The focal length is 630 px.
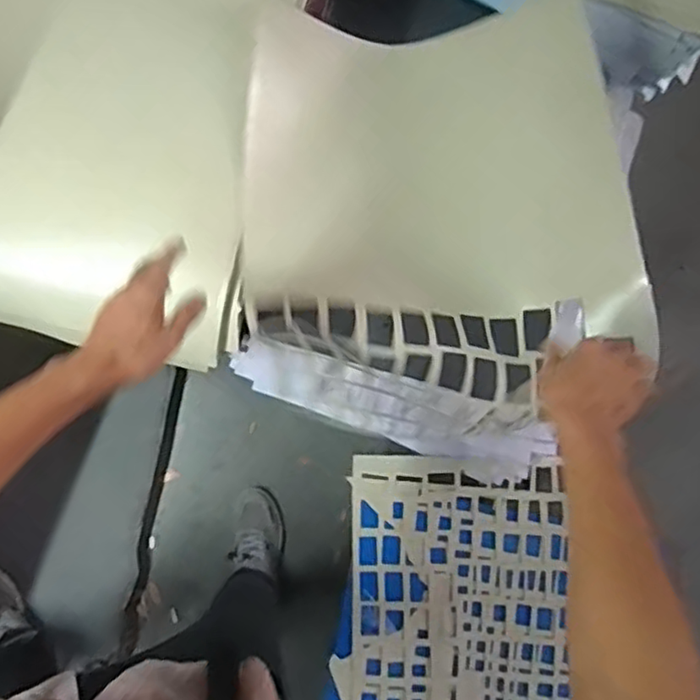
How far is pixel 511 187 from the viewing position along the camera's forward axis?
36.20 inches

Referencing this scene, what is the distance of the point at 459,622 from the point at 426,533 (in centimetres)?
17.2

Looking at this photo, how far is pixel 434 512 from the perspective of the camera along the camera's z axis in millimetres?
1284

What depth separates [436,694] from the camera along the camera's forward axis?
1247 millimetres

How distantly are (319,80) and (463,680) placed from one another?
1.10 m

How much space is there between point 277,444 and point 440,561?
1.388 ft

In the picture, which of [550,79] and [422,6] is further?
[422,6]

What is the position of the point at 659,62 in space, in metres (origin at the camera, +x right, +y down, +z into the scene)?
(0.624, -0.582, 1.262)

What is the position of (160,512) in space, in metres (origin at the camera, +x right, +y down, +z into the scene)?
(-0.414, 0.351, 1.391)

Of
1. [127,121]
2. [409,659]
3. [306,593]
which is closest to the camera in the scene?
[127,121]

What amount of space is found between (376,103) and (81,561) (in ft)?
3.40

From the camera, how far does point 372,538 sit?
4.172 feet

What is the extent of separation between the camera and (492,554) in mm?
1288

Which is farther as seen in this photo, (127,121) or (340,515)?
(340,515)

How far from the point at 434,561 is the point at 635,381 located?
2.506 ft

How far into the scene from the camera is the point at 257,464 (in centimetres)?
142.2

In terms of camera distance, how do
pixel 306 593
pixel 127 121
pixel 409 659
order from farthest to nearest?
pixel 306 593
pixel 409 659
pixel 127 121

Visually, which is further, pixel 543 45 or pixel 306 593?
pixel 306 593

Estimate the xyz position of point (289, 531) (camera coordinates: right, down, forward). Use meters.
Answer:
(-0.133, 0.390, 1.408)

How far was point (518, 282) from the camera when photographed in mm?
901

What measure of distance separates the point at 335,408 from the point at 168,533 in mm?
526

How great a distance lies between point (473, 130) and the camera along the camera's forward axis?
93.6 cm

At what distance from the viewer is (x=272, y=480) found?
1.43 metres
